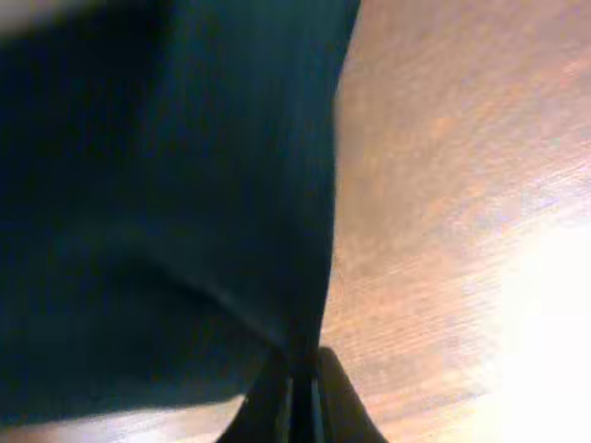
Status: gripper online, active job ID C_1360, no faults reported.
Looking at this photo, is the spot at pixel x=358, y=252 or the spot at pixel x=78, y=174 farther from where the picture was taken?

the spot at pixel x=78, y=174

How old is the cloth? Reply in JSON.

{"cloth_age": null, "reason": "The photo can't show how old the cloth is."}

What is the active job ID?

It's C_1360.

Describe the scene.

A dark, bluish cloth fills much of the left side, lying over a brown surface that looks like wood. A bright white glare shows at the lower right, and the dark tips of a gripper are at the bottom edge. The picture is quite blurry.

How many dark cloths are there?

There is one dark cloth in view.

